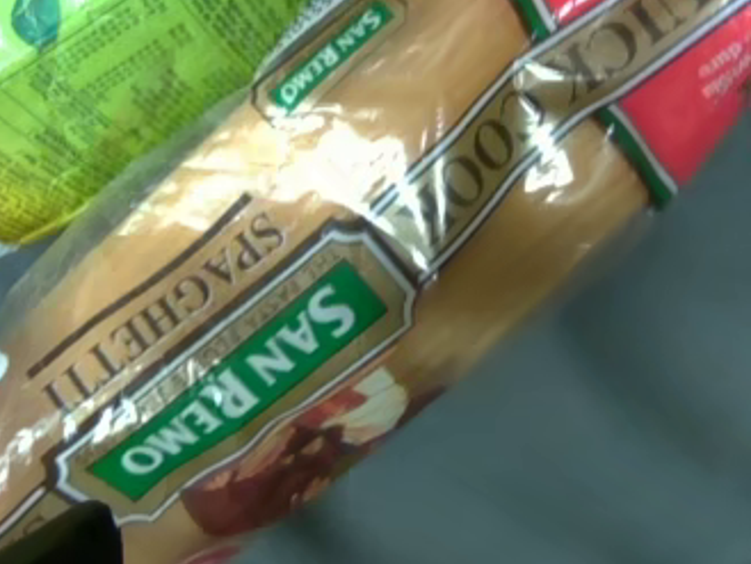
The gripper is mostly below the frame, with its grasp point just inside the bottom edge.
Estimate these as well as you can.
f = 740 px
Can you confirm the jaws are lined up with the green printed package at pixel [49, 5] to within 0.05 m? Nope
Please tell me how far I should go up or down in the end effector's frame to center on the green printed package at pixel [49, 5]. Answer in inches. It's 2.3 in up in the gripper's frame.
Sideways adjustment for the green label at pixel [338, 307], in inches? 0.6 in left.
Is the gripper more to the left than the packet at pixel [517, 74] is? Yep
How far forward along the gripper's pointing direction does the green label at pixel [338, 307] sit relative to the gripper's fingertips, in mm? About 54 mm, forward only.
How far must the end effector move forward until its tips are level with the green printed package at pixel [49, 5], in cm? Roughly 7.7 cm.
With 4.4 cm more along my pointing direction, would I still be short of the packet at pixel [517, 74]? Yep
